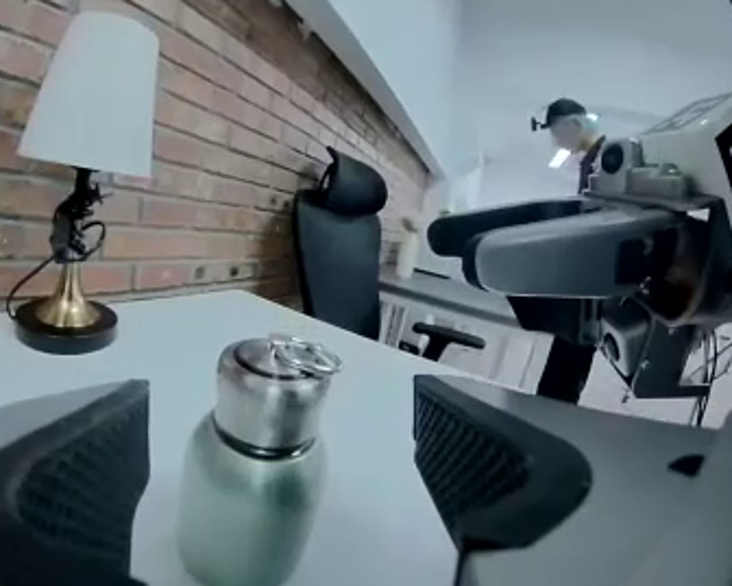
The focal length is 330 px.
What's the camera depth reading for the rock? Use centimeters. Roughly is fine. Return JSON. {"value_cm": null}
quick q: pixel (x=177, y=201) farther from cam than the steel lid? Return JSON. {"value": true}
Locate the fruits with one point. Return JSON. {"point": null}
